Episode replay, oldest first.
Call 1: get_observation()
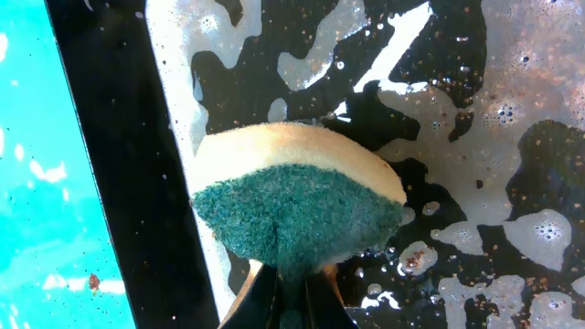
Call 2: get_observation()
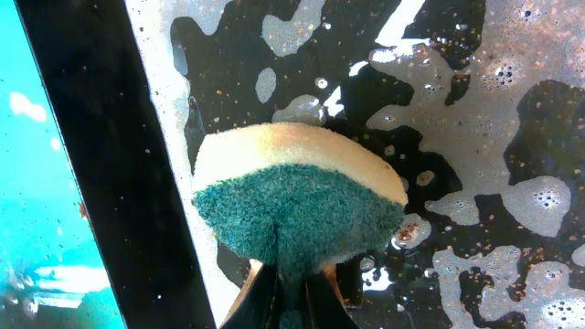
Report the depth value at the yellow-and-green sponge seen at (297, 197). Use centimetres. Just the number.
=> 8
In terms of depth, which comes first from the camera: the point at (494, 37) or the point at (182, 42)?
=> point at (494, 37)
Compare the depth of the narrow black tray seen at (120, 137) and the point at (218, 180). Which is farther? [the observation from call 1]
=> narrow black tray seen at (120, 137)
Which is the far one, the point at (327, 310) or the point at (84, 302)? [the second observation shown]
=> point at (84, 302)
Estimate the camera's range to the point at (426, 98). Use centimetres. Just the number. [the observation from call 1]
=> 10
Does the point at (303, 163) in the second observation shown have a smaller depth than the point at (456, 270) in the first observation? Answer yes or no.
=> Yes
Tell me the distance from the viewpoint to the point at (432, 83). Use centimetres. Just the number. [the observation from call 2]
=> 10
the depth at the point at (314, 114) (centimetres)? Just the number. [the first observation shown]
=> 12
